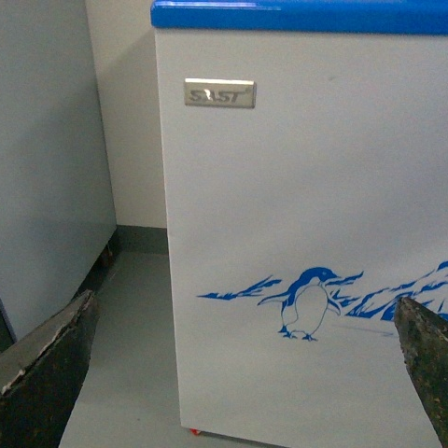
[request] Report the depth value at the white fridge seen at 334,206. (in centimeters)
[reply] I'd estimate 40.7 centimeters.
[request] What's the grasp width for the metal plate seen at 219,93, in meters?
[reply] My estimate is 0.025 meters.
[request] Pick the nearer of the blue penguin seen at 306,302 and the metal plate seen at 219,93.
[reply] I'd say the metal plate.
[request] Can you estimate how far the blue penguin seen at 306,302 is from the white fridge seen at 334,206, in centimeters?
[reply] I get 14.3 centimeters.
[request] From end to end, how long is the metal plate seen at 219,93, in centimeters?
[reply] It comes to about 6.9 centimeters.
